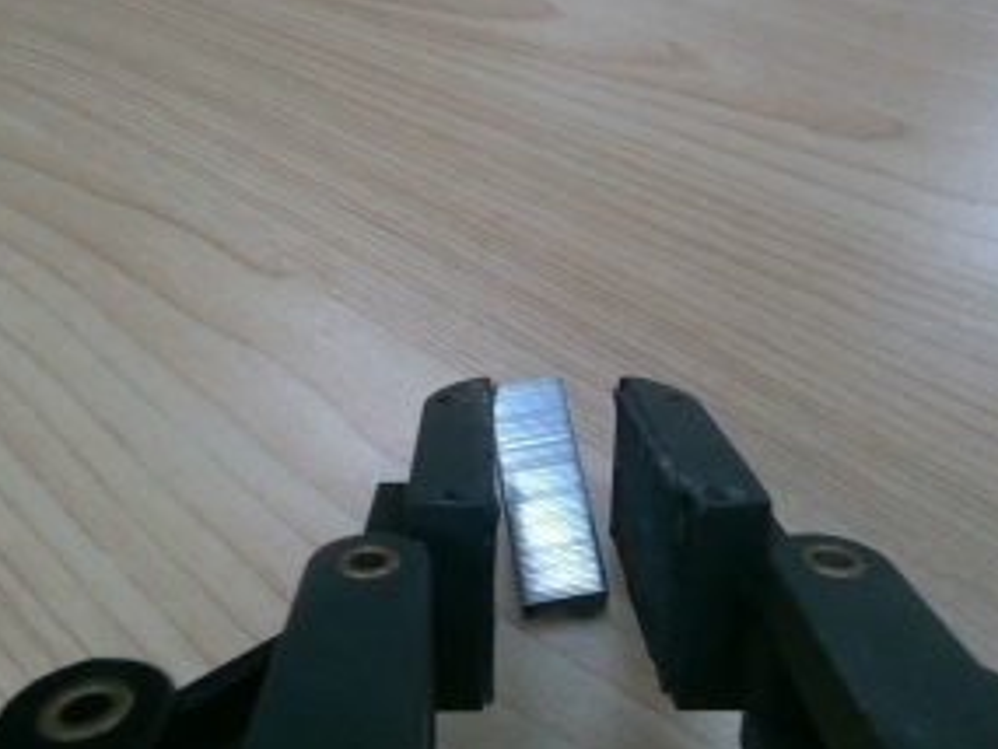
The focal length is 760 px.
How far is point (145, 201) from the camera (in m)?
0.166
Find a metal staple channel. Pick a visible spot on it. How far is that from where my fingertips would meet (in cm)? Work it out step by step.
Where the fingertips would meet: at (555, 450), depth ≈ 11.2 cm
Metal staple channel: at (544, 502), depth ≈ 9.7 cm
Forward = object depth − fingertip depth = 9.7 − 11.2 = -1.5 cm
Right of the fingertips ≈ -0.3 cm
Down from the fingertips ≈ 0.6 cm
Total distance = √(forward² + right² + down²) = √((-1.5)² + (-0.3)² + 0.6²) = 1.6 cm
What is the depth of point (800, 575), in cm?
6.7
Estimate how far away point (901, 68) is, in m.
0.162
